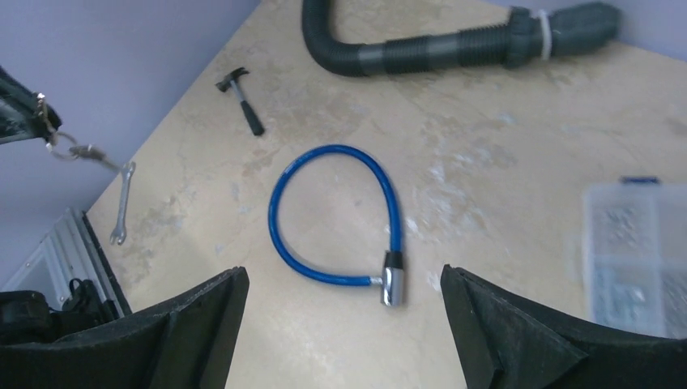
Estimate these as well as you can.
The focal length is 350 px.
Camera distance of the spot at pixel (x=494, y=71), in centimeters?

Estimated at 44.9 centimeters.

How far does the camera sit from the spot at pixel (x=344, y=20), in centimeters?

Around 59.2 centimeters.

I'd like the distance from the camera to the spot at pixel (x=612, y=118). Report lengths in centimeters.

About 37.5 centimeters.

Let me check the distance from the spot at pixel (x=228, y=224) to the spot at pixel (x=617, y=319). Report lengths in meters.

Around 0.485 meters.

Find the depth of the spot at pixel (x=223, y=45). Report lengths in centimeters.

Close to 72.7 centimeters.

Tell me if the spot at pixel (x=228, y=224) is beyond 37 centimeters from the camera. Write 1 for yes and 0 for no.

1

